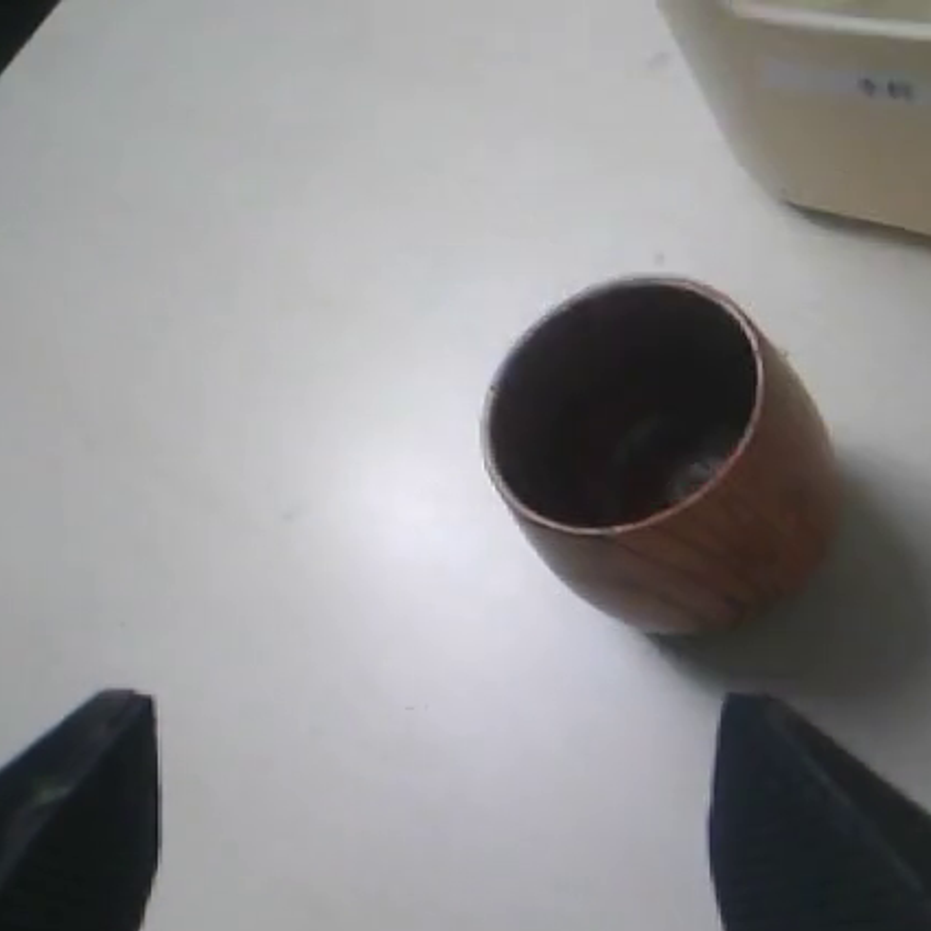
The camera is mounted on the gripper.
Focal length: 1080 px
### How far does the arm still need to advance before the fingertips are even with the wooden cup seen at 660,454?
178mm

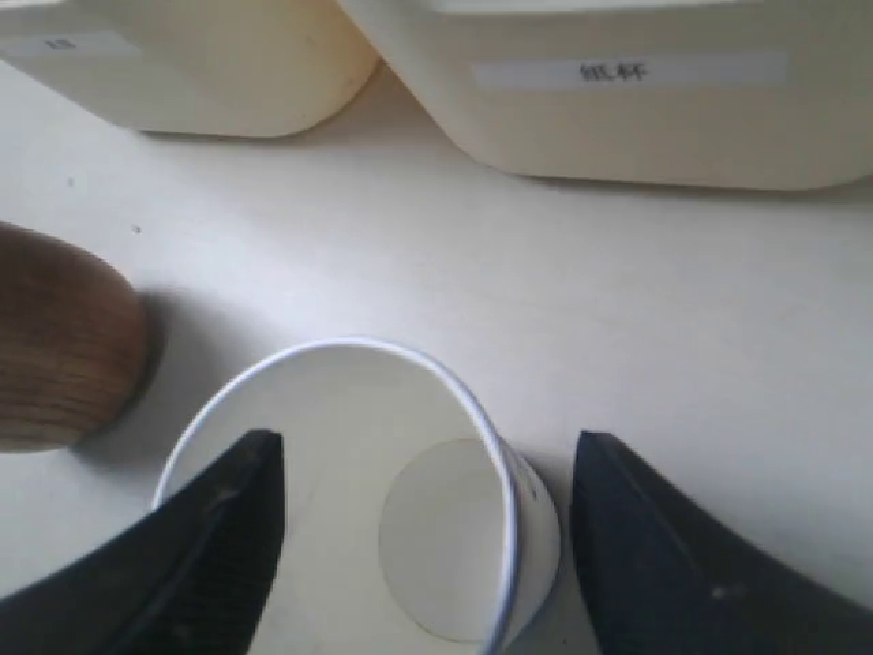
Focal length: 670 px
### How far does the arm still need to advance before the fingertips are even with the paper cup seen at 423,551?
56mm

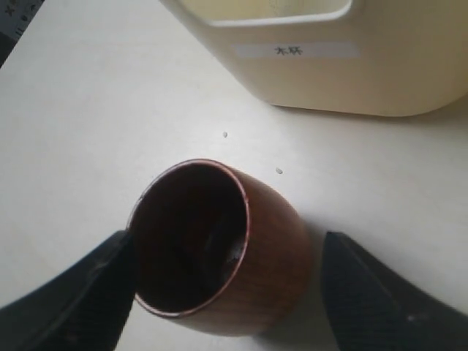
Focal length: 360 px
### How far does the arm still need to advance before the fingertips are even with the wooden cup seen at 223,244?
78mm

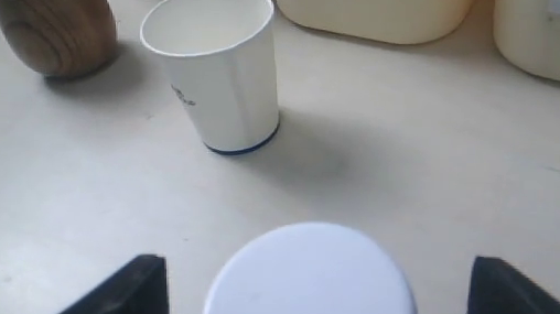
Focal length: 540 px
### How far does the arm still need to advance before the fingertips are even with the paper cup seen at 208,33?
244mm

